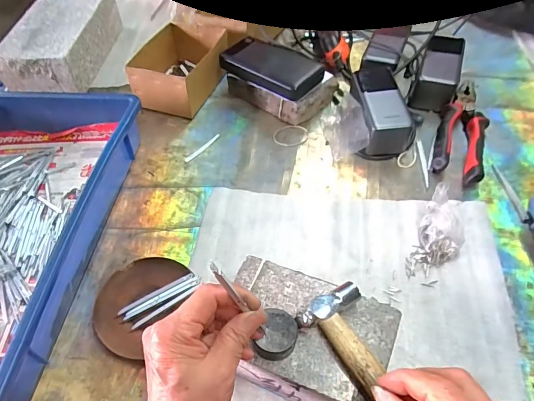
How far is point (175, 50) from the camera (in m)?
0.593
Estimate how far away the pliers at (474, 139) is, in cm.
52.0
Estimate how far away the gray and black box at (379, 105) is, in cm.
53.2
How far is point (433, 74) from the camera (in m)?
0.547
